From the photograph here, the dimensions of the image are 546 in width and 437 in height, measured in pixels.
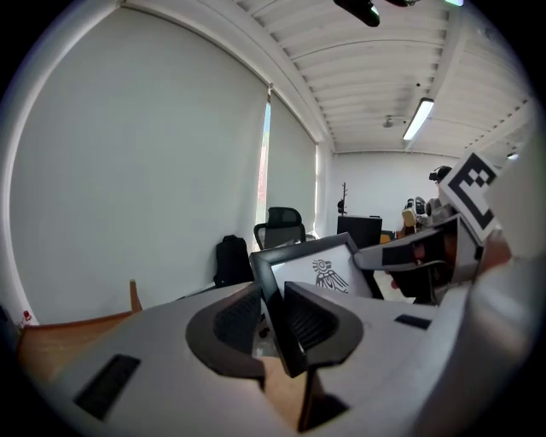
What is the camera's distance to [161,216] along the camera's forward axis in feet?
1.991

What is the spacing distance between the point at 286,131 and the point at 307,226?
5.622ft

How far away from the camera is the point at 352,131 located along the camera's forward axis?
2.331 metres

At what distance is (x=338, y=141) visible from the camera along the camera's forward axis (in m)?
2.878

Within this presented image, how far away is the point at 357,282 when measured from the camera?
5.03 inches

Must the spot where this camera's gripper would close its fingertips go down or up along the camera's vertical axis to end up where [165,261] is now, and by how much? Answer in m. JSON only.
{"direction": "down", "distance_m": 0.203}

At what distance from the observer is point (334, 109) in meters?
1.817

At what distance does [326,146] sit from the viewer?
257.2cm

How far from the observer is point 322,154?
2.609 metres

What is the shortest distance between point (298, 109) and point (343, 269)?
2296 millimetres

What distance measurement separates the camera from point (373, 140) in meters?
2.456

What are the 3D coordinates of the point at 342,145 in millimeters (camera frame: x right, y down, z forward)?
(1907, -2020, 3000)

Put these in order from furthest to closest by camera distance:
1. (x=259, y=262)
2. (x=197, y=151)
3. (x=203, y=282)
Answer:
(x=203, y=282) → (x=197, y=151) → (x=259, y=262)

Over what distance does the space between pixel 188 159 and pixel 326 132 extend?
9.096ft

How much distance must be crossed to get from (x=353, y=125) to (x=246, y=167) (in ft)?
8.921

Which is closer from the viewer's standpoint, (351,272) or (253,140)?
(351,272)

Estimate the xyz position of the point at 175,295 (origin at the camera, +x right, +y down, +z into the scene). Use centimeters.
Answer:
(-64.8, 51.0, 66.3)

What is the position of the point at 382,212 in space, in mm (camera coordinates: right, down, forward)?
(2905, -166, 2811)

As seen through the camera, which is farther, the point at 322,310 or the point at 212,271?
the point at 212,271

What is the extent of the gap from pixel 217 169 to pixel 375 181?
12.305ft

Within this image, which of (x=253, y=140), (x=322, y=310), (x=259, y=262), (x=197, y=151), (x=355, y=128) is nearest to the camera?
(x=322, y=310)

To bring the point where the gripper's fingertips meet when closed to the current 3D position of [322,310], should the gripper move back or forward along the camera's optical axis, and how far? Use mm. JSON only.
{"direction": "back", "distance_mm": 47}

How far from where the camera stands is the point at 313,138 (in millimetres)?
2423

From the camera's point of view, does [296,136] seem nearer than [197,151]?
No

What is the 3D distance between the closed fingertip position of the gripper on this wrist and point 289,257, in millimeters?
23

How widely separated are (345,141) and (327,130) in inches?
35.28

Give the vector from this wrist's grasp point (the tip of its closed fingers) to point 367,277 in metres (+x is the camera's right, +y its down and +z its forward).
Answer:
(0.111, 0.021, 0.023)
